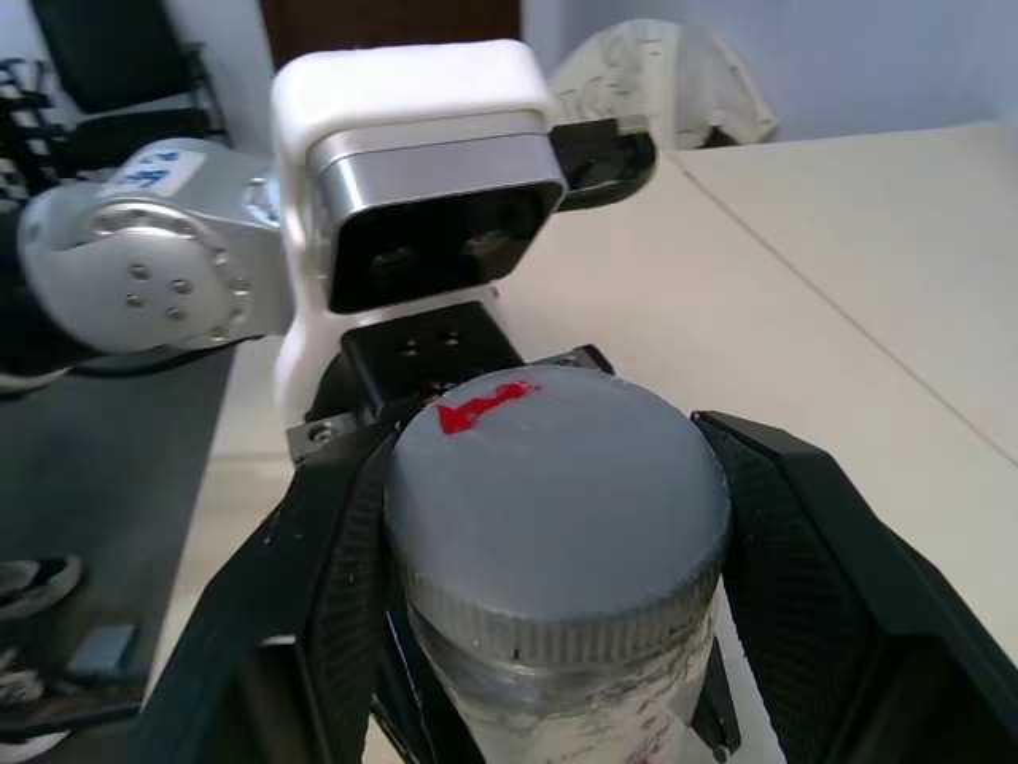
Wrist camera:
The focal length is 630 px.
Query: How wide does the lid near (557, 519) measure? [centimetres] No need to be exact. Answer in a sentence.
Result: Measured across, the lid near (557, 519) comes to 5 centimetres.
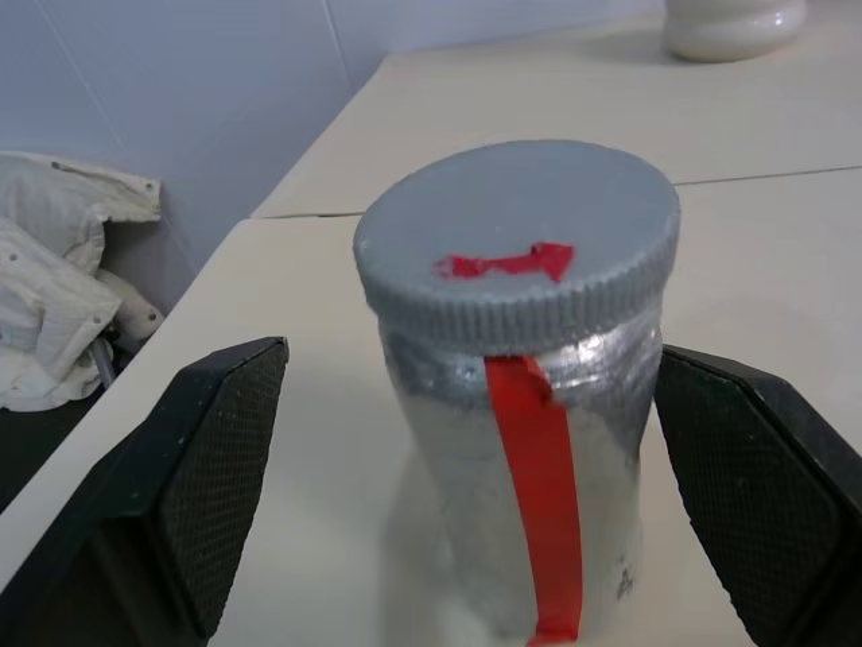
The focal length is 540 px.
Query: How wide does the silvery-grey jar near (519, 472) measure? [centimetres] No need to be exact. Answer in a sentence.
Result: Measured across, the silvery-grey jar near (519, 472) comes to 4 centimetres.
